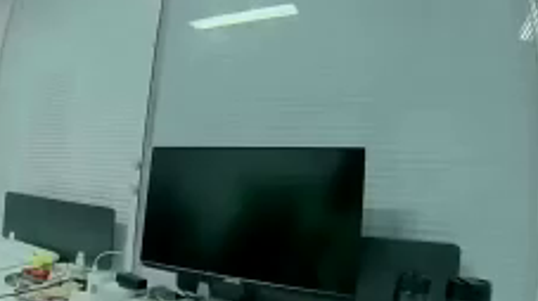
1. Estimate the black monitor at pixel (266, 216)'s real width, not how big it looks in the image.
34.2 cm
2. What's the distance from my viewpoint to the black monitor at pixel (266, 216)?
88.6 cm
